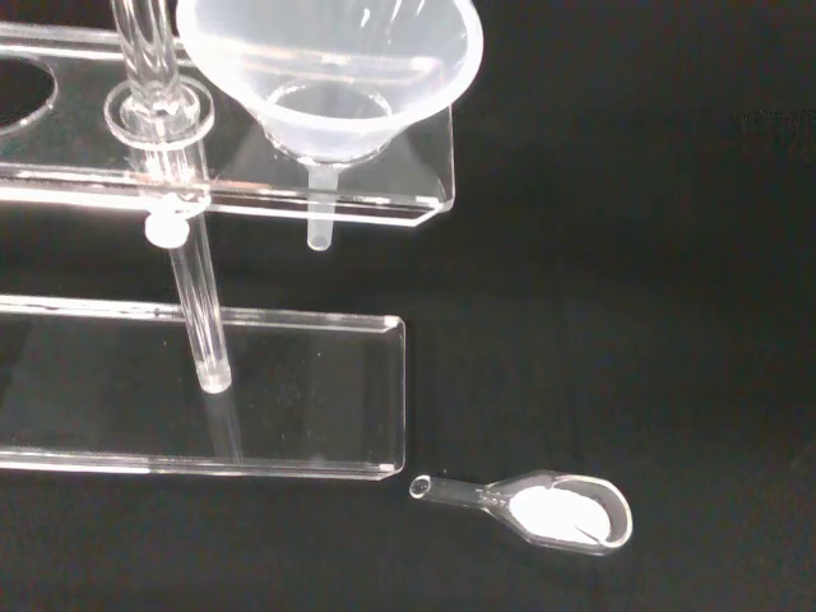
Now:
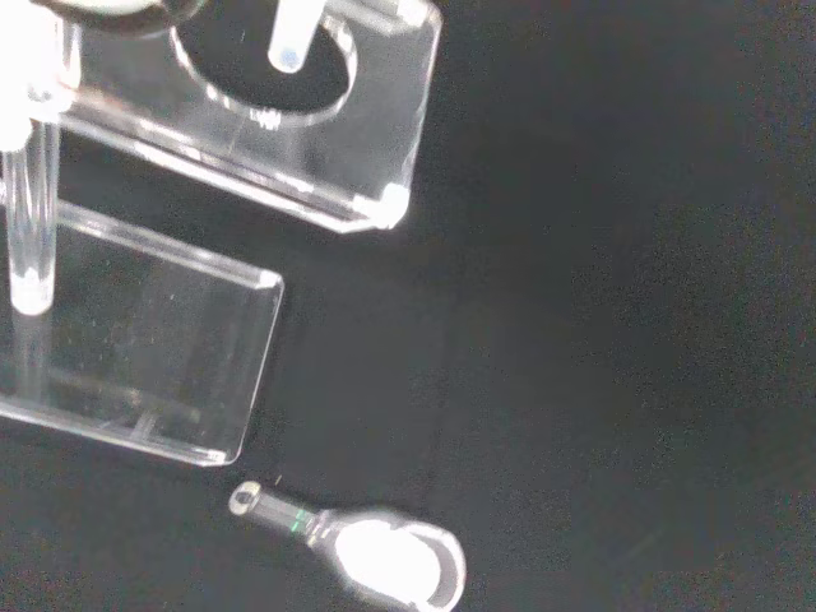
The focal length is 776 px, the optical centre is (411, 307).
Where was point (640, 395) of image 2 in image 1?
[751, 332]
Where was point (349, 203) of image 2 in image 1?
[414, 202]
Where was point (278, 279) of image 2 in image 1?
[399, 320]
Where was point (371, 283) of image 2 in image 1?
[475, 302]
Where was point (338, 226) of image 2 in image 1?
[410, 223]
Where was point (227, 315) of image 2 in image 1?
[365, 357]
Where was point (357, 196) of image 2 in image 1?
[418, 197]
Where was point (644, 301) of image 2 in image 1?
[729, 250]
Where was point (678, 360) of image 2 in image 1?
[779, 292]
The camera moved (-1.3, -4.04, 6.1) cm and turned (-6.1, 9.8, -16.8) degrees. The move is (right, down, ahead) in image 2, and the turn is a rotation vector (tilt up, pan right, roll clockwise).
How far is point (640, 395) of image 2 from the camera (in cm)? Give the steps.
Match in image 1: (751, 332)
Lens distortion: small
Corrected for the turn = (751, 332) rotated by (6.1, -9.8, 16.8) degrees = (595, 324)
Parallax in y = 324 − 395 = -71 px
Pixels from centre = 324 − 307 = 17 px
Depth = (focal length × move down − pixels from centre × move ahead) / parallax = (776 × (-4.04) − 17 × 6.1) / (-71) = (-3135.04 − 103.7) / (-71) = -3238.74 / (-71) = 45.6 cm
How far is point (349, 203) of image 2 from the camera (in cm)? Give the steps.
Match in image 1: (414, 202)
Lens distortion: small
Corrected for the turn = (414, 202) rotated by (6.1, -9.8, 16.8) degrees = (324, 102)
Parallax in y = 102 − 203 = -101 px
Pixels from centre = 102 − 307 = -205 px
Depth = (focal length × move down − pixels from centre × move ahead) / parallax = (776 × (-4.04) − (-205) × 6.1) / (-101) = (-3135.04 − (-1250.5)) / (-101) = -1884.54 / (-101) = 18.7 cm
